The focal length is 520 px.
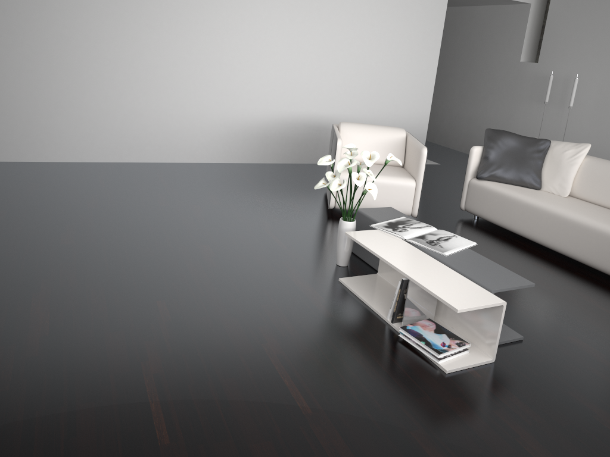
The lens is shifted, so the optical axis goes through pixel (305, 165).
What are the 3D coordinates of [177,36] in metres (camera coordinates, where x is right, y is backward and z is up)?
(-1.30, -5.37, 1.32)

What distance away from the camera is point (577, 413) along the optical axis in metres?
2.17

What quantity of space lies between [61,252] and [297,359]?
1.69m

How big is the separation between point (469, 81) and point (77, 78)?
226 inches

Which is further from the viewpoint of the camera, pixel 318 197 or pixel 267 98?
pixel 267 98

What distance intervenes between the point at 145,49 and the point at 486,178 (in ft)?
11.5

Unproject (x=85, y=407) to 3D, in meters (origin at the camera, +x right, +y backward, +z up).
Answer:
(-0.80, -1.90, -0.88)

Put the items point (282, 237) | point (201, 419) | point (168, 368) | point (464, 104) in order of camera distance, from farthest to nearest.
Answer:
point (464, 104) > point (282, 237) > point (168, 368) > point (201, 419)

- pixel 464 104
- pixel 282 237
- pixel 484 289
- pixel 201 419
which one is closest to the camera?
pixel 201 419

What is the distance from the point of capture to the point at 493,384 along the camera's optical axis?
2.31 m

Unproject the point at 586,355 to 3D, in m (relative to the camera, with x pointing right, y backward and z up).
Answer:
(1.41, -2.63, -0.95)

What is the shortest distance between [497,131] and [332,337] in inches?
115

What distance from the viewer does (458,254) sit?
2936 mm

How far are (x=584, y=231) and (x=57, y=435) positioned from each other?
346cm

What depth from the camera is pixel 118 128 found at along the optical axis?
5.35 m

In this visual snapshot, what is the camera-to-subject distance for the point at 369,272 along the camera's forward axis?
335cm

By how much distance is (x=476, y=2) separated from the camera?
25.2ft

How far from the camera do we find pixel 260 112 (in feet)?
19.4

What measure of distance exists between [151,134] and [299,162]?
1762 millimetres

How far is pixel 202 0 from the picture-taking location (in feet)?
17.6

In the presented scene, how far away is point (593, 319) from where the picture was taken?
304 cm

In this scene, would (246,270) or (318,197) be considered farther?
(318,197)

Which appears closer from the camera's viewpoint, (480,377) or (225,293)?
(480,377)
